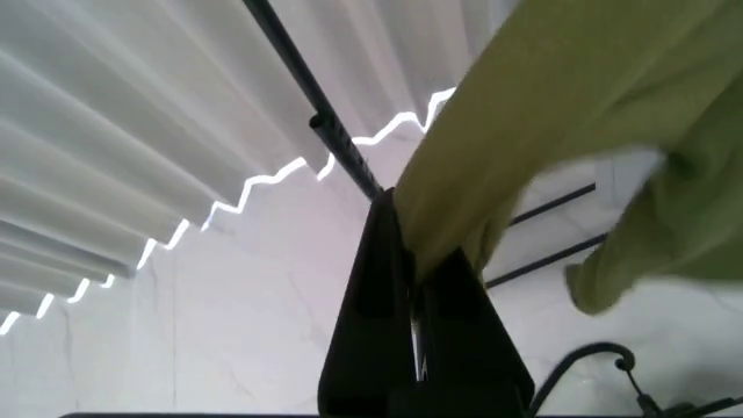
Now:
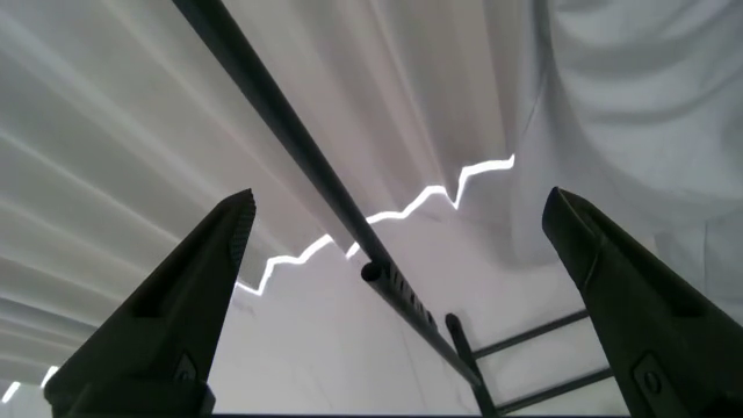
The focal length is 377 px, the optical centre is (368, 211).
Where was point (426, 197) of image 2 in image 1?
[397, 125]
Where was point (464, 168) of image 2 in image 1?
[434, 95]
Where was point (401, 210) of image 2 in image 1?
[372, 136]
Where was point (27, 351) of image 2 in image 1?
[21, 274]
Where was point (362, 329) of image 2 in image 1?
[337, 240]
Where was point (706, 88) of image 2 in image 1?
out of view
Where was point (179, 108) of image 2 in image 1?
[148, 18]
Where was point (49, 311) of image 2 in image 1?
[38, 232]
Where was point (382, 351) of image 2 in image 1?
[354, 257]
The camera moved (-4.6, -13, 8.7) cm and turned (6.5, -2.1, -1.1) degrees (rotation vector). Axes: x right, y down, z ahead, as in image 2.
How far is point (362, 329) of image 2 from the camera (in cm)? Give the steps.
Same point in image 1: (337, 240)
Lens distortion: small
Corrected for the turn = (337, 240) rotated by (-6.5, 2.1, 1.1) degrees = (350, 283)
Shift in y = 283 − 329 = -46 px
Pixels from centre = 283 − 211 = 72 px
Depth = (focal length × move down − pixels from centre × move ahead) / shift = (377 × (-13) − 72 × 8.7) / (-46) = (-4901 − 626.4) / (-46) = -5527.4 / (-46) = 120.2 cm
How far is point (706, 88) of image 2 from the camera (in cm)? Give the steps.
Same point in image 1: out of view, so can't triangulate
Depth ≈ 35.0 cm
